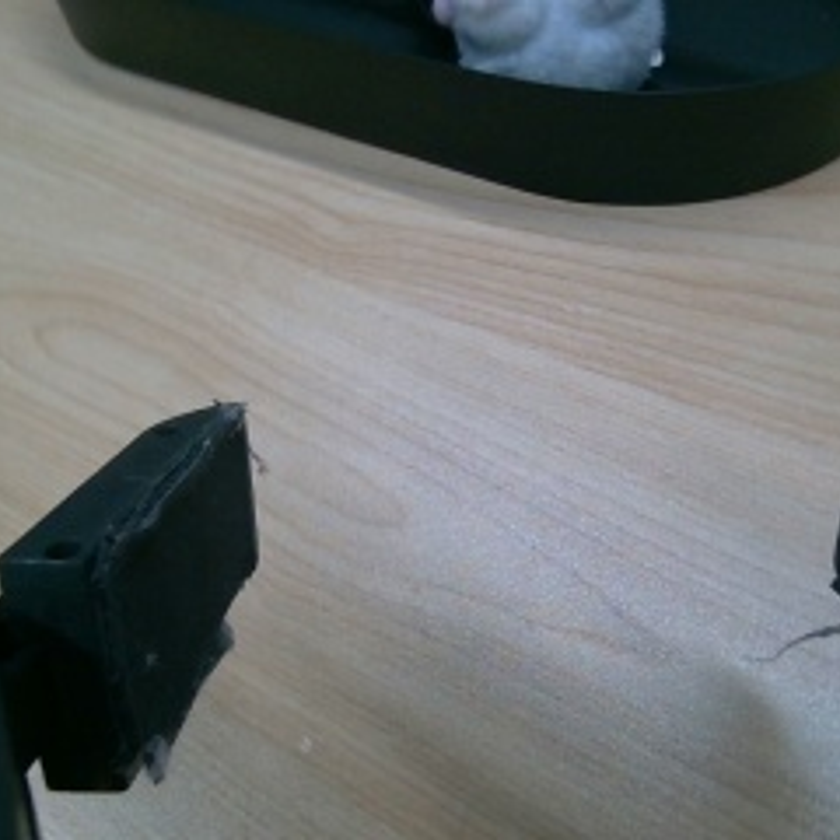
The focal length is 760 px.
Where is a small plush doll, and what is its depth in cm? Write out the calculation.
Location: (558, 43)
Endpoints: (460, 45), (659, 45)
Size in the image = 659 − 460 = 199 px
Actual size ≈ 4.9 cm
Distance = focal length × actual size / size in the image = 760 × 4.9 / 199 = 18.7 cm
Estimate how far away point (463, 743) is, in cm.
11.4
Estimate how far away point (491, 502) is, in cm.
13.9
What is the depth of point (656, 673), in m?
0.119
